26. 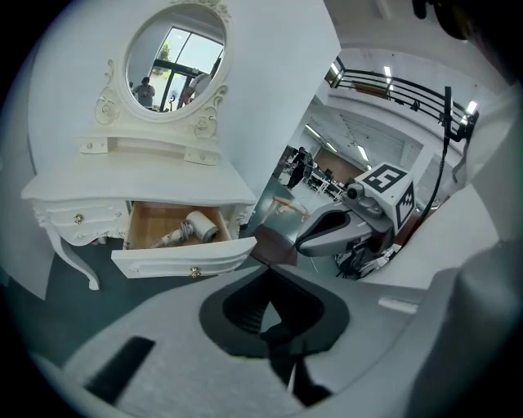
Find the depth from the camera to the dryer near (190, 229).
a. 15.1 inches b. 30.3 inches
a. 15.1 inches
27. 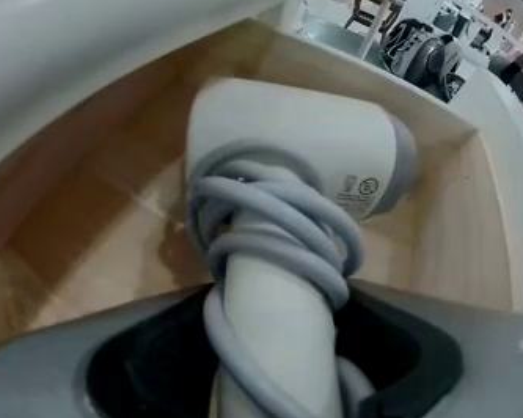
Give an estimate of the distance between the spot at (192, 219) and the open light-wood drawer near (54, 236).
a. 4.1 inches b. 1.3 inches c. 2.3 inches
a. 4.1 inches
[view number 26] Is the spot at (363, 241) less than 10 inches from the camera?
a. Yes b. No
a. Yes
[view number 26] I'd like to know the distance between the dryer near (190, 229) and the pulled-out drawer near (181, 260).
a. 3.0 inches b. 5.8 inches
b. 5.8 inches
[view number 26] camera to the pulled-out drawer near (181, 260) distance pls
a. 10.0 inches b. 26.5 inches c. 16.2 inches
a. 10.0 inches
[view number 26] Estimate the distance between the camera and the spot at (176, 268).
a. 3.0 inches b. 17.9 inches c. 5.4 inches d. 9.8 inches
d. 9.8 inches
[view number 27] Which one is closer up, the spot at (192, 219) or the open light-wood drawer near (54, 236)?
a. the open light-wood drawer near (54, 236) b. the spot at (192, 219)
b. the spot at (192, 219)
